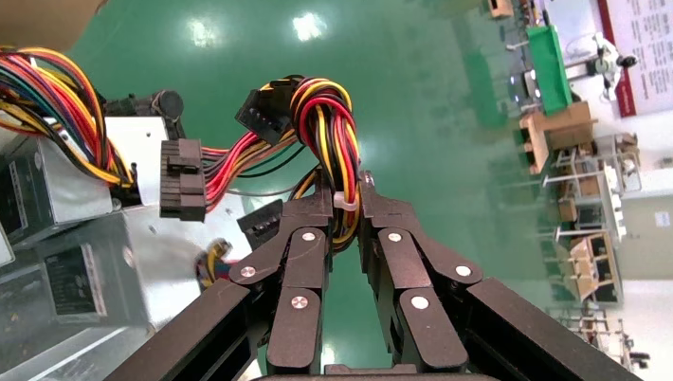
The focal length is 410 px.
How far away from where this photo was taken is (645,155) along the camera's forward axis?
19.712 ft

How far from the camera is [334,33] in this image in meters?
2.29

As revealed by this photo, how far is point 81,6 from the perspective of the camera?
0.29 meters

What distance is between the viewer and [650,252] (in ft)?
20.19

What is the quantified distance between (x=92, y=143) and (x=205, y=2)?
5.107 ft

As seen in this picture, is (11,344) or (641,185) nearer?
(11,344)

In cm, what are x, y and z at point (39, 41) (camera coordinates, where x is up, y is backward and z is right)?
(11.7, -30.7, -23.3)

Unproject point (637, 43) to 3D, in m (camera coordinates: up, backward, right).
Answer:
(2.051, -5.846, 4.166)

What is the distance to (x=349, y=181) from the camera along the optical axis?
0.465 feet

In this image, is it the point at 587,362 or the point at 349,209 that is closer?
the point at 587,362

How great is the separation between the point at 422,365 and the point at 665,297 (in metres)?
7.65

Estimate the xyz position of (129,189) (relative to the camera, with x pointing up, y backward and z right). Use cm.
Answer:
(0.1, -26.2, -13.5)

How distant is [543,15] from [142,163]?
23.569 feet

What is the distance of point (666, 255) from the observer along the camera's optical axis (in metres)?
6.06

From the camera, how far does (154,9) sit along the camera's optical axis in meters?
1.37

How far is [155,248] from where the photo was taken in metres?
0.26

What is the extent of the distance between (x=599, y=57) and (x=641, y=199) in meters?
2.24

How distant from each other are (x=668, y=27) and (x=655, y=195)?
228.8cm

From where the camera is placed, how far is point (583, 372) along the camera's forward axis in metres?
0.07

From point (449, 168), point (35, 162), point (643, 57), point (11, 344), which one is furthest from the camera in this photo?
point (643, 57)

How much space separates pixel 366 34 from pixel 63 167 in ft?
8.43

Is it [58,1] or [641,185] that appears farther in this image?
[641,185]

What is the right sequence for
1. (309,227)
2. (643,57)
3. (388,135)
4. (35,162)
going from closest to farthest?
1. (309,227)
2. (35,162)
3. (388,135)
4. (643,57)
